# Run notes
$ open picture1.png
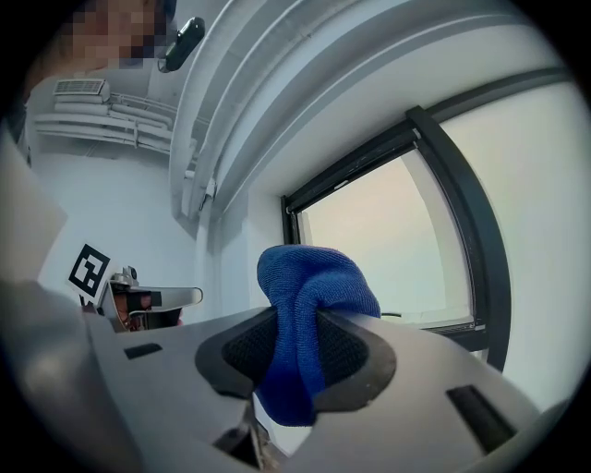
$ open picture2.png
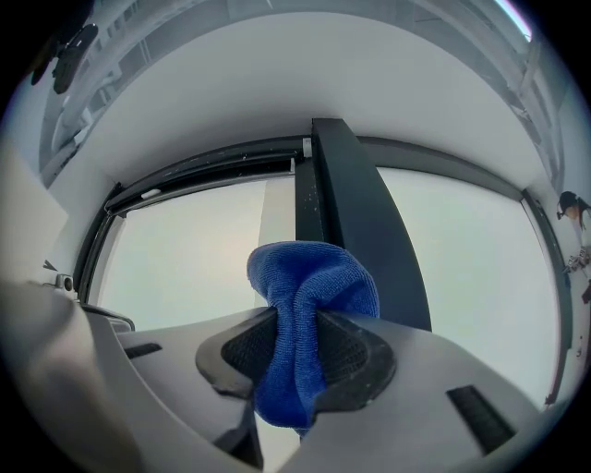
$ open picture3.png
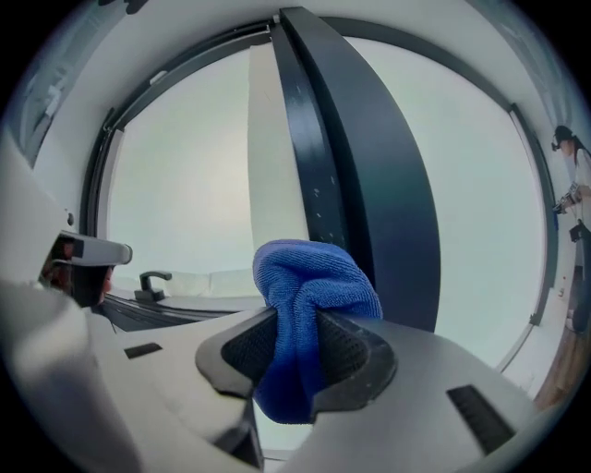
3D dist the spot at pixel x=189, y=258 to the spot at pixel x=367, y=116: 0.360 m
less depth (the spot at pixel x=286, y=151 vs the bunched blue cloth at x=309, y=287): the bunched blue cloth at x=309, y=287
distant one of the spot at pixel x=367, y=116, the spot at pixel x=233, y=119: the spot at pixel x=233, y=119
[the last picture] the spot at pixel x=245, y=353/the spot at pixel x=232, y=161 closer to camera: the spot at pixel x=245, y=353
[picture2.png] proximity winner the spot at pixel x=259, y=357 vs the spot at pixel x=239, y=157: the spot at pixel x=259, y=357
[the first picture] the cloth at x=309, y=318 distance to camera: 0.095 m
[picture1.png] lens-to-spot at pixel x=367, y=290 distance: 0.100 m
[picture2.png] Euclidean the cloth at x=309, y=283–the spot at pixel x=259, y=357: 0.061 m
